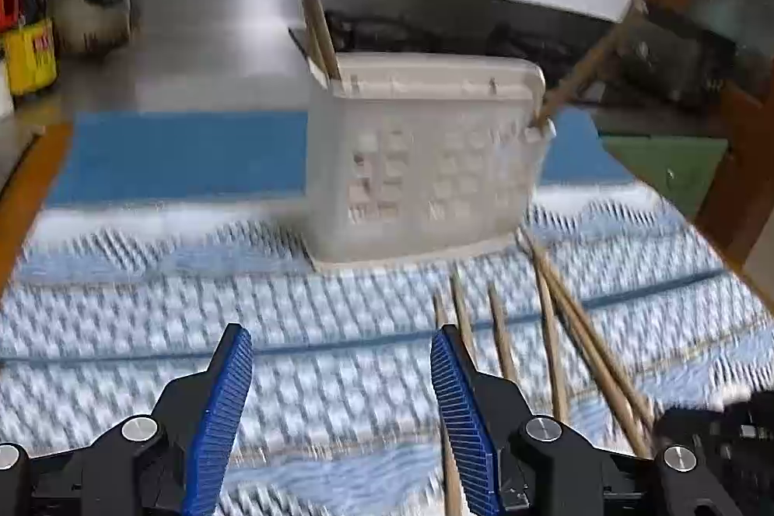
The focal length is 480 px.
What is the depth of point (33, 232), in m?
0.348
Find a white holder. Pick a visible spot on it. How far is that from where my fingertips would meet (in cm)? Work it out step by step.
Where the fingertips would meet: pixel (340, 340), depth ≈ 13.1 cm
White holder: pixel (422, 170), depth ≈ 32.0 cm
Forward = object depth - fingertip depth = 32.0 - 13.1 = 18.9 cm
Right of the fingertips ≈ 5.5 cm
Down from the fingertips ≈ -6.5 cm
Distance = sqrt(forward^2 + right^2 + down^2) = sqrt(18.9^2 + 5.5^2 + (-6.5)^2) = 20.7 cm
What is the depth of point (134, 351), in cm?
27.2
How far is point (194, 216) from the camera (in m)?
0.392
